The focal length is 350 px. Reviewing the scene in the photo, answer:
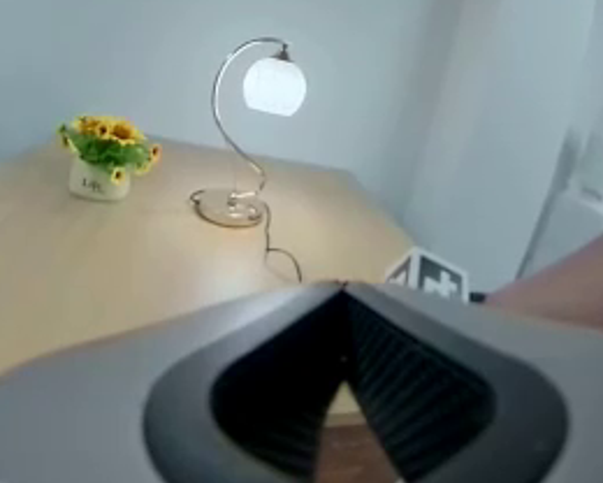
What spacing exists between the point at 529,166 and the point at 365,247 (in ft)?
2.953

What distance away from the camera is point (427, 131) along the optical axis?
50.69 inches

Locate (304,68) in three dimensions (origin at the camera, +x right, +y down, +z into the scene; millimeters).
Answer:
(9, -571, 1068)

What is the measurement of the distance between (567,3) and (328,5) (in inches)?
37.54

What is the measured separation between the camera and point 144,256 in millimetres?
566

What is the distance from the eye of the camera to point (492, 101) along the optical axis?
104.0 centimetres

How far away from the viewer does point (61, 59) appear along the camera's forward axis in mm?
888

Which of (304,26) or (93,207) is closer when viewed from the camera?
(93,207)

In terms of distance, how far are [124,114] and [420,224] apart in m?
1.148

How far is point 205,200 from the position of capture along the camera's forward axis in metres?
0.761

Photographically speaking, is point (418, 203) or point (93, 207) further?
point (418, 203)

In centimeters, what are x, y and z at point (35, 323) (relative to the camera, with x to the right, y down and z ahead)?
(-30.9, 11.8, 38.4)

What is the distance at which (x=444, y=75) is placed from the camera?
118.0 centimetres

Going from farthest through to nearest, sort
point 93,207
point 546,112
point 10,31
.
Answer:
point 546,112 → point 10,31 → point 93,207

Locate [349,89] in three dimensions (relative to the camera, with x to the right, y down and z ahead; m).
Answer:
(0.169, -0.526, 1.137)

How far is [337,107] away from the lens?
1.165m

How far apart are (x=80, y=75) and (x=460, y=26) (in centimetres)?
138.8

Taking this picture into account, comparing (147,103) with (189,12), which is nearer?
(189,12)

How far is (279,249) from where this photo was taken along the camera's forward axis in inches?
27.42

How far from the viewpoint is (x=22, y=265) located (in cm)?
44.6

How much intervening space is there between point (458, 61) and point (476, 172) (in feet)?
1.409

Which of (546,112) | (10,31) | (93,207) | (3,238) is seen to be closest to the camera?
(3,238)

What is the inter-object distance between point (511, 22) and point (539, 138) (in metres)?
0.476
